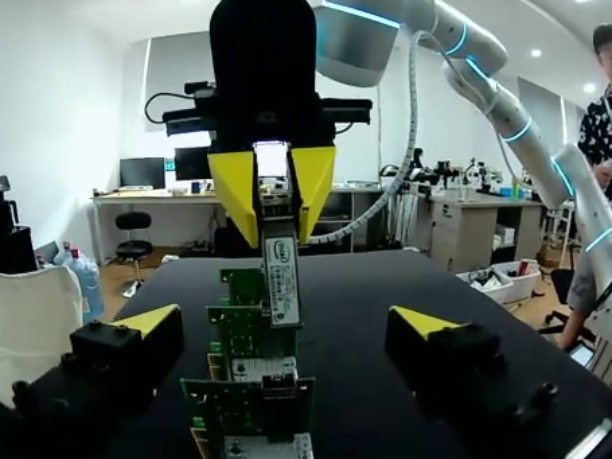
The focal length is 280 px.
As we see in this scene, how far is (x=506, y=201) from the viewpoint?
1922 millimetres

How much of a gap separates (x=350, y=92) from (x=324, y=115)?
3127 mm

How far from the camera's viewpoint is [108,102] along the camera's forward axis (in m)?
2.327

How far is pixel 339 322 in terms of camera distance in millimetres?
436

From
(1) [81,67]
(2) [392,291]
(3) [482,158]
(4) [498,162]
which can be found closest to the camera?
(2) [392,291]

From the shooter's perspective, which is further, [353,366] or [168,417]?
[353,366]

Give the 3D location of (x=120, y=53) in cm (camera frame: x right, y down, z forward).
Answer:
(-218.3, -207.0, 233.4)

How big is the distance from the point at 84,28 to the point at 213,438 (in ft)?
10.708

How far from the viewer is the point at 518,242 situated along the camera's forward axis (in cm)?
192.2

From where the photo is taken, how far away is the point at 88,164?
6.973ft

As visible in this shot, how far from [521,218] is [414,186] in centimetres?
101.9

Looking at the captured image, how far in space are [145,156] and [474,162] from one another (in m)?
3.662

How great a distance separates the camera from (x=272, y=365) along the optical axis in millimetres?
199

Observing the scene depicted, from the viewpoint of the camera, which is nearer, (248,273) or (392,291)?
(248,273)

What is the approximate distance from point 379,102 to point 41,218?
357.8 cm

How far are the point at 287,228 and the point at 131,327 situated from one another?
0.069 metres

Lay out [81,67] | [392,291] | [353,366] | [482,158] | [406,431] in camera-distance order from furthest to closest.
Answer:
[482,158] → [81,67] → [392,291] → [353,366] → [406,431]

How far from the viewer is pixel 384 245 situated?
2663 millimetres

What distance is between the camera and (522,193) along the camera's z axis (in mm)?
2012

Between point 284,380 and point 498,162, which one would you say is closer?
point 284,380

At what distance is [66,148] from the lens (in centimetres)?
177.0

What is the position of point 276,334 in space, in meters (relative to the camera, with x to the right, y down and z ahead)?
(-0.020, 0.077, 0.196)

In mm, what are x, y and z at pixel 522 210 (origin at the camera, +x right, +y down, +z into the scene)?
(1826, -111, 1863)
